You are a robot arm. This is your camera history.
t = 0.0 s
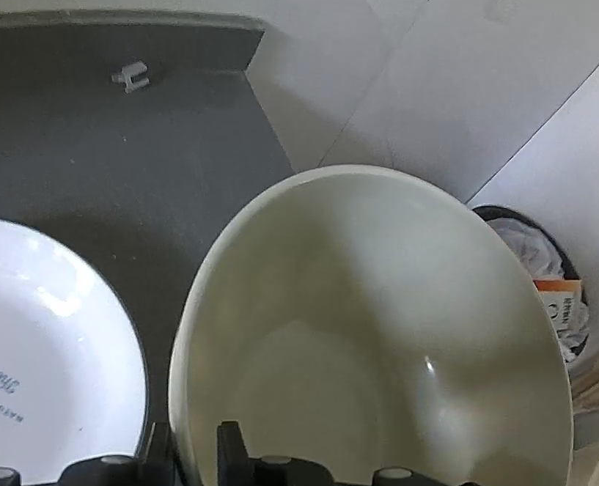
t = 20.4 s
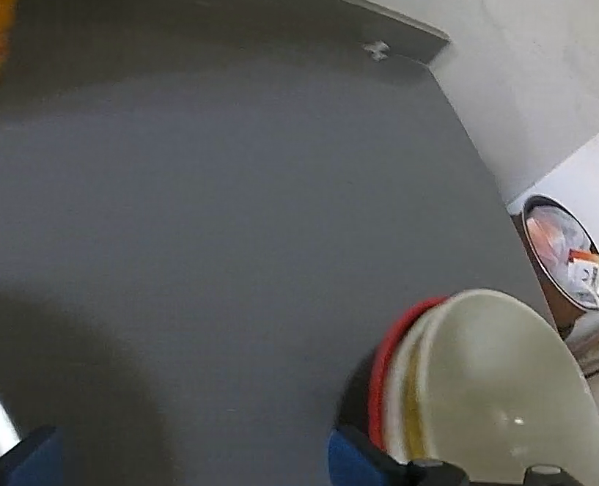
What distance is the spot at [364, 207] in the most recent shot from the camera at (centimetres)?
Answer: 45.1
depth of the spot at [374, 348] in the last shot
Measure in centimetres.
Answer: 37.6
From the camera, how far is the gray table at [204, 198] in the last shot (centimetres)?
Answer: 36.6
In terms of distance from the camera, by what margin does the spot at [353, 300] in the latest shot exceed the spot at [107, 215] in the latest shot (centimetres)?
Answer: 7.1
